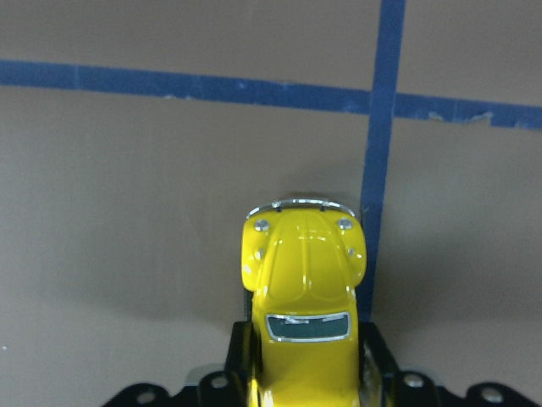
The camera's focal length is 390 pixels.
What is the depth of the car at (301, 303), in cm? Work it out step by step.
True size ≈ 3.8 cm
Endpoints: (250, 303), (356, 303)
Size in pixels = 356 − 250 = 106 px
Distance from the camera = focal length × true size ÷ size in pixels = 390 × 3.8 ÷ 106 = 14.0 cm
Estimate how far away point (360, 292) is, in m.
0.17
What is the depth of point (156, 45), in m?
0.15
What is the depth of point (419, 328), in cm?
17.5
